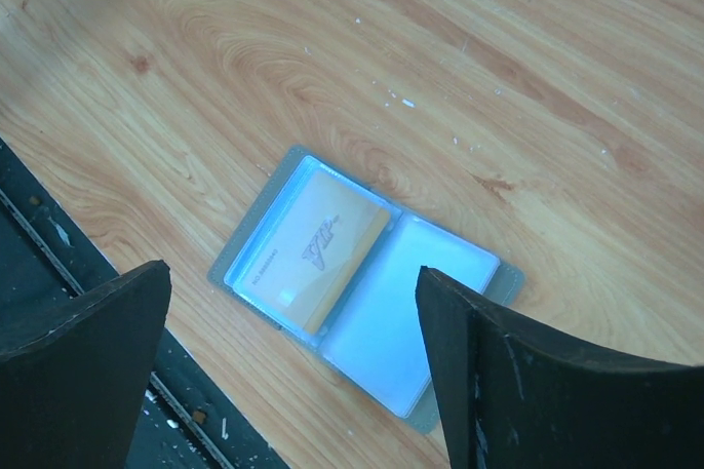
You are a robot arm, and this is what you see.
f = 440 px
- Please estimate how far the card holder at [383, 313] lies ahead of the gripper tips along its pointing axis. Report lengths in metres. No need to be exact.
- 0.03 m
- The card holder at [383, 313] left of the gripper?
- No
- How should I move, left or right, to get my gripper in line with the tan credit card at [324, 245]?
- Right
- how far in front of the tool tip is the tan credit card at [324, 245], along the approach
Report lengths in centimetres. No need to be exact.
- 7 cm
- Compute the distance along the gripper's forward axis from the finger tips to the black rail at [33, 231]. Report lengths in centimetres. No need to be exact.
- 12 cm
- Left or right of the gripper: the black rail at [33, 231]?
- Left
